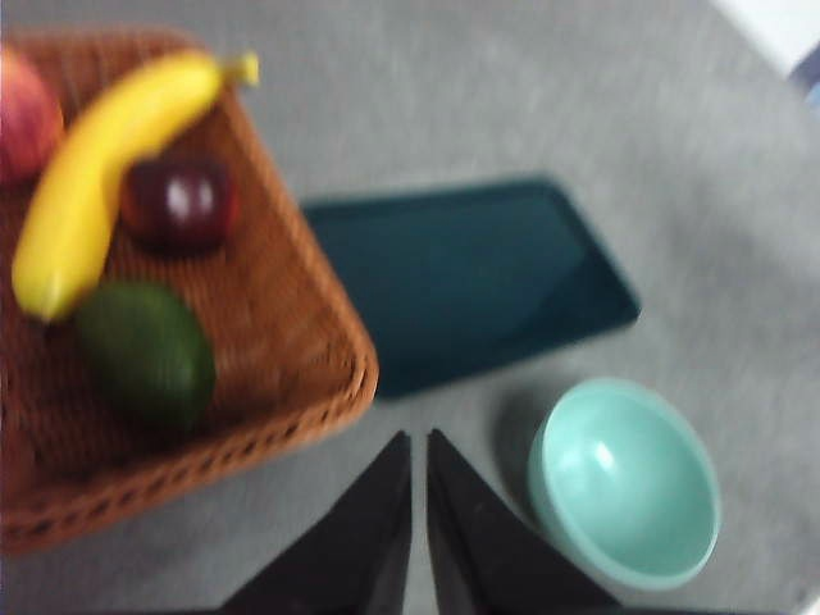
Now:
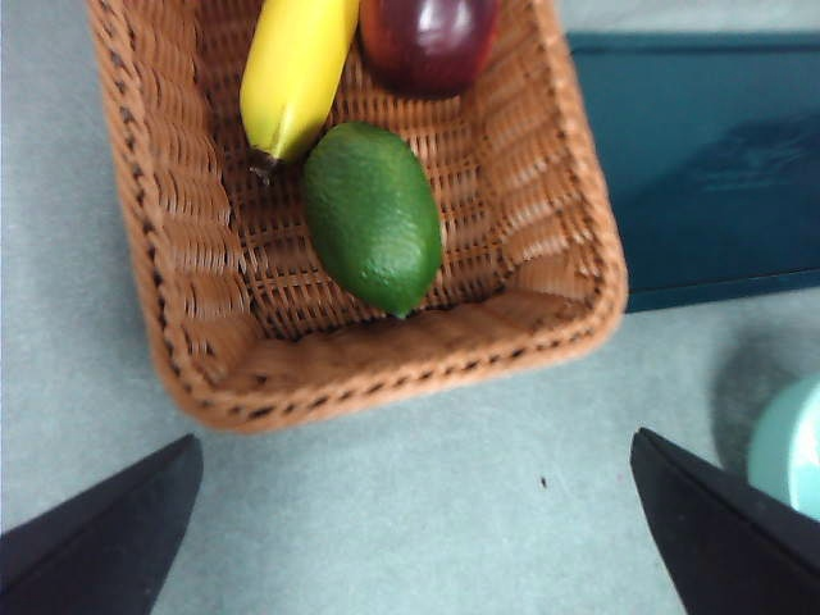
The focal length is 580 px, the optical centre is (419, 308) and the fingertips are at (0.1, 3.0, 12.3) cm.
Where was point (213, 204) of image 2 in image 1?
out of view
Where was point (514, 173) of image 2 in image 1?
[278, 302]
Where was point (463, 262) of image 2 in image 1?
[248, 378]
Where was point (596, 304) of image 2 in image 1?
[353, 378]
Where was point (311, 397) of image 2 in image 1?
[91, 505]
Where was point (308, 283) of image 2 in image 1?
[91, 424]
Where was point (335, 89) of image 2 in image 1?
[103, 258]
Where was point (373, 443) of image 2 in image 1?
[181, 563]
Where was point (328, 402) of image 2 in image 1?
[108, 508]
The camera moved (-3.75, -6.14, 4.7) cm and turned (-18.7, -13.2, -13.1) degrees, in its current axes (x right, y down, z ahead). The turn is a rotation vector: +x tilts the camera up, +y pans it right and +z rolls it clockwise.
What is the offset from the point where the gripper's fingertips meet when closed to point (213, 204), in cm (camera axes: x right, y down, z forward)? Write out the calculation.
Match in image 1: out of view, so can't triangulate
Estimated depth ≈ 26.7 cm
Right of the camera = (x − centre x) × depth / focal length = (213 − 419) × 26.7 / 580 = -9.5 cm
Down from the camera = (y − centre y) × depth / focal length = (204 − 308) × 26.7 / 580 = -4.8 cm
From the fingertips = (right, down, depth) − fingertips = (-9.5, -4.8, 26.7) − (0.1, 3.0, 12.3) = (-9.6, -7.8, 14.4) cm
Between the fingers? no
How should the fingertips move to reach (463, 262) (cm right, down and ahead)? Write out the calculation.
Match in image 1: (248, 378)
Lens distortion: small
Without the rotation = (248, 378) rotated by (18.7, 13.2, 13.1) degrees = (395, 163)
Parallax in y = 163 − 262 = -99 px
Pixels from centre = 163 − 308 = -145 px
Depth = (focal length × move down − pixels from centre × move ahead) / parallax = (580 × (-6.14) − (-145) × 4.7) / (-99) = (-3561.2 − (-681.5)) / (-99) = -2879.7 / (-99) = 29.1 cm
Right of the camera = (x − centre x) × depth / focal length = (463 − 419) × 29.1 / 580 = 2.2 cm
Down from the camera = (y − centre y) × depth / focal length = (262 − 308) × 29.1 / 580 = -2.3 cm
From the fingertips = (right, down, depth) − fingertips = (2.2, -2.3, 29.1) − (0.1, 3.0, 12.3) = (2.1, -5.3, 16.8) cm
Between the fingers? no
